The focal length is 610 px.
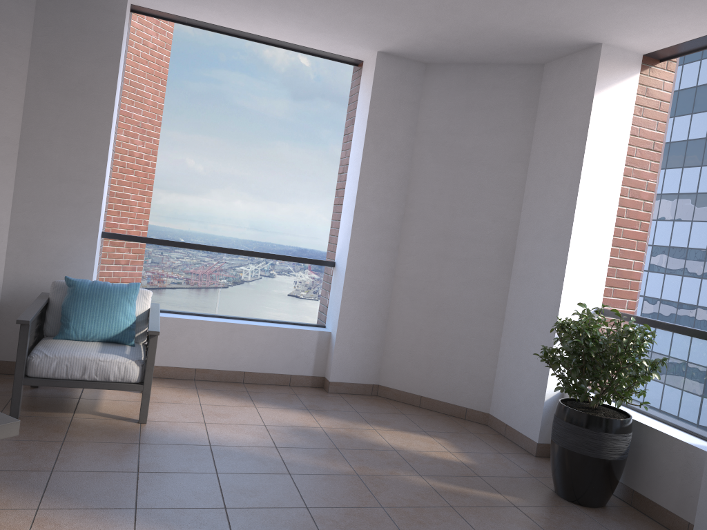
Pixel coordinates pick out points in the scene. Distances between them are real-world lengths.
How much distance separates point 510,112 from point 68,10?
338 cm

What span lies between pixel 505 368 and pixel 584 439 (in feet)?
4.41

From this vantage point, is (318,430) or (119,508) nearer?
(119,508)

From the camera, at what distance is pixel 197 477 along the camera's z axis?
318 centimetres

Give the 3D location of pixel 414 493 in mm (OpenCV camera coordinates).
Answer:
(337, 1258, 3376)

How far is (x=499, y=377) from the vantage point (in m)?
4.85

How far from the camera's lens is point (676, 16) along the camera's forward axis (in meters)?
3.60

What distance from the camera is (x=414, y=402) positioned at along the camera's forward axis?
5204mm

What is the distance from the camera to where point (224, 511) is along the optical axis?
9.36ft

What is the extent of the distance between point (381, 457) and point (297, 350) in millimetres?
1616

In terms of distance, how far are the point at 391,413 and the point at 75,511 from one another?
106 inches

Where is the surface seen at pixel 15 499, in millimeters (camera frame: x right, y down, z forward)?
(-1480, 1026, 2681)

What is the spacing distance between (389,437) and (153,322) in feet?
5.84

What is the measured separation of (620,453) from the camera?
3466 mm

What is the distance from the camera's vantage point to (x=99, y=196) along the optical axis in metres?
4.52

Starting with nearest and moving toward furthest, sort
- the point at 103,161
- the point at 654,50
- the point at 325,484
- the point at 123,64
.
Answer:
the point at 325,484
the point at 654,50
the point at 103,161
the point at 123,64

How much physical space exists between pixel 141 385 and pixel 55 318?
0.84m

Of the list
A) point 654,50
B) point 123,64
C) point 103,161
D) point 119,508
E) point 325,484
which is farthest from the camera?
point 123,64

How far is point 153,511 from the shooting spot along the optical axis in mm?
2756

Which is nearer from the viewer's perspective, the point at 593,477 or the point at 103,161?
the point at 593,477

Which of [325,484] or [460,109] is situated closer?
[325,484]

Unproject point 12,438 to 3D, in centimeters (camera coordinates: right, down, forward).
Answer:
(-185, 94, 332)

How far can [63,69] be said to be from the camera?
438 centimetres
